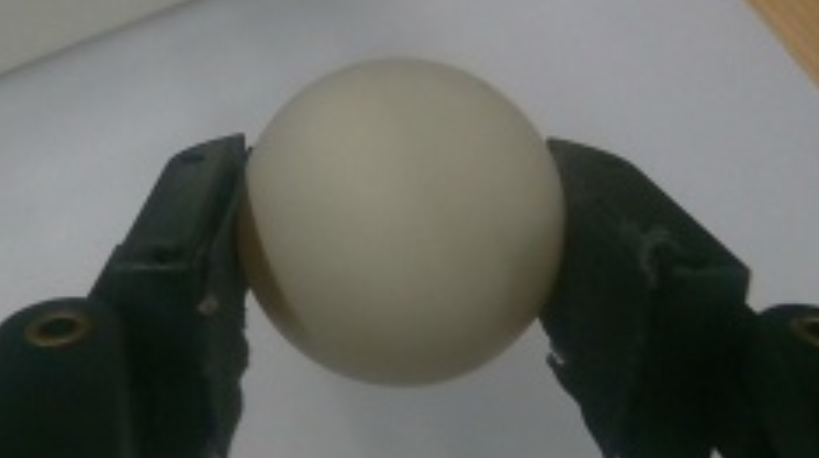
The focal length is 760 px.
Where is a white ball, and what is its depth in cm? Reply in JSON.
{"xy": [404, 204], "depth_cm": 8.2}
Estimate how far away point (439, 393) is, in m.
0.27
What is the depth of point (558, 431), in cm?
27.1
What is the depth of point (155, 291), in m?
0.07
